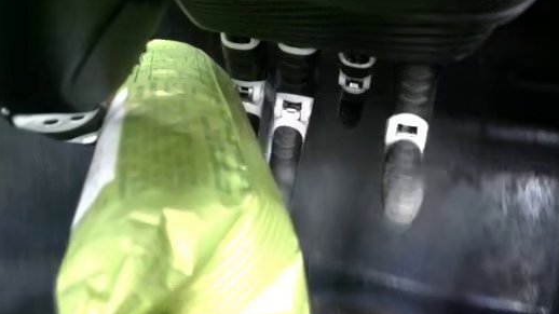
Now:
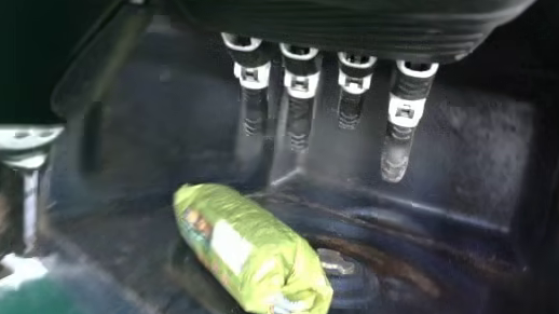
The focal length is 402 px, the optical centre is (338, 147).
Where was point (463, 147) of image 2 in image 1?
[481, 200]
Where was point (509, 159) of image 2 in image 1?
[545, 211]
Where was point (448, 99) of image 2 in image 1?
[459, 138]
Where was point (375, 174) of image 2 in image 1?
[357, 244]
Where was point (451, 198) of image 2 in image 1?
[467, 274]
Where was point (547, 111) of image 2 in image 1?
out of view
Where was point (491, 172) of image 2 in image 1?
[522, 233]
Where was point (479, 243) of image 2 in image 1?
out of view
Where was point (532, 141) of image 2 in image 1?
out of view
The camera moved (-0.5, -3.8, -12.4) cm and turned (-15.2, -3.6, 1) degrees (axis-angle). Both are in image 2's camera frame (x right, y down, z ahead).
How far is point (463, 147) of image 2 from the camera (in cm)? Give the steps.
Same point in image 1: (481, 200)
Lens distortion: small
With the camera's turn undone = (481, 200) rotated by (15.2, 3.6, -1) degrees = (510, 90)
Disparity in y = 90 - 147 = -57 px
Pixels from centre = 90 - 147 = -57 px
Depth = (focal length · move down - pixels from centre · move ahead) / disparity = (402 · (-3.8) - (-57) · (-12.4)) / (-57) = (-1527.6 - 706.8) / (-57) = -2234.4 / (-57) = 39.2 cm
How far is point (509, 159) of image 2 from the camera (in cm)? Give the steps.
Same point in image 1: (545, 211)
Lens distortion: too large to triangulate
Depth by eye ≈ 38.5 cm
